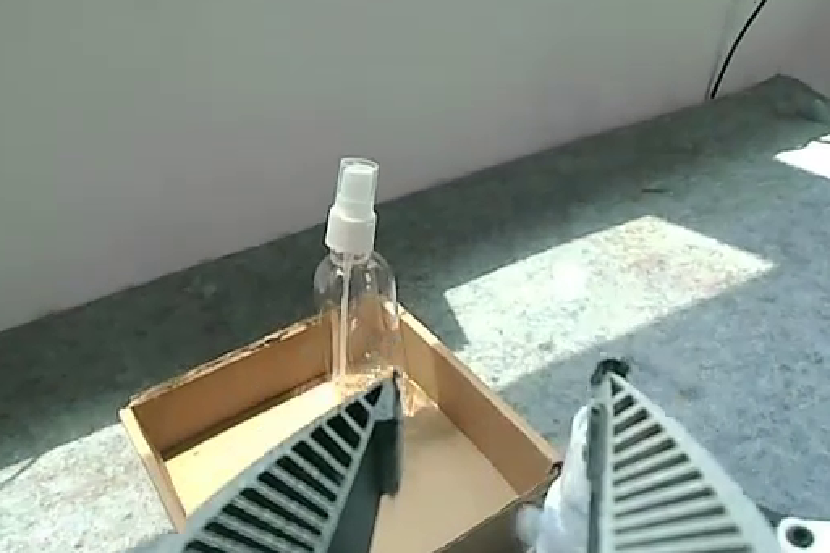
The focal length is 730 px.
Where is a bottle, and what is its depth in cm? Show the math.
Position in the image: (356, 287)
Edge pixels: (314, 282), (391, 271)
Span in pixels = √((391 − 314)² + (282 − 271)²) = 78 px
Actual span ≈ 3.8 cm
Depth = focal length × actual span ÷ span in pixels = 730 × 3.8 ÷ 78 = 35.6 cm
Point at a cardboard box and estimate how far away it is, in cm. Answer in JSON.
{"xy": [204, 424], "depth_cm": 39.0}
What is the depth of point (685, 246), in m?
0.509
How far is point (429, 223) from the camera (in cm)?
54.3
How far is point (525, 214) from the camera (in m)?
0.548
